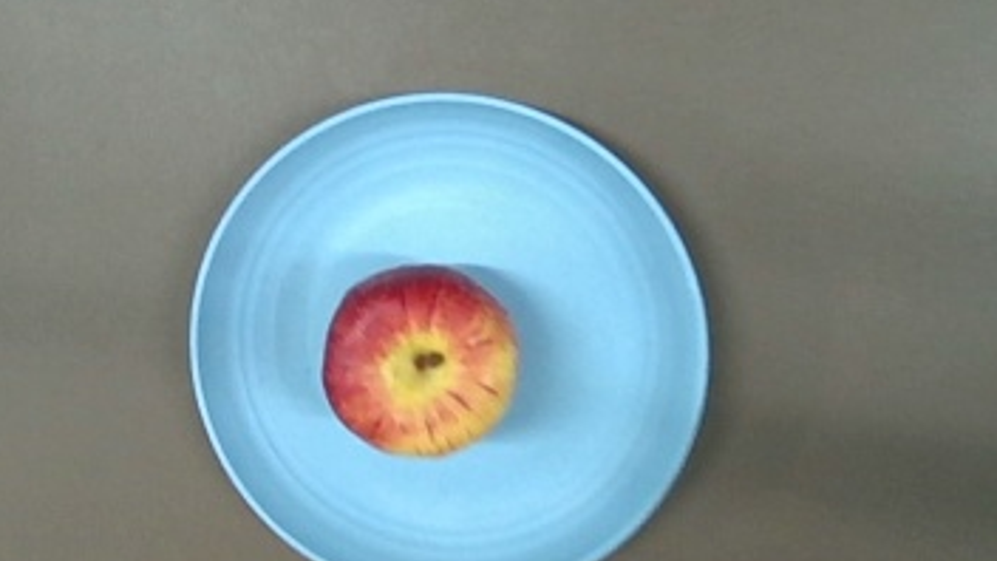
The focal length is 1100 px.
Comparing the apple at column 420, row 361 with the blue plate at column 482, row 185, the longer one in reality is the blue plate.
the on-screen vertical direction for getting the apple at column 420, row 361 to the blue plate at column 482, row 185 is up
